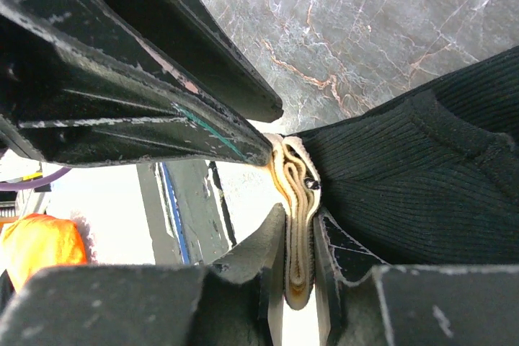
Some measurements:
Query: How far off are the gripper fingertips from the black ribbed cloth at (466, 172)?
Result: about 8 cm
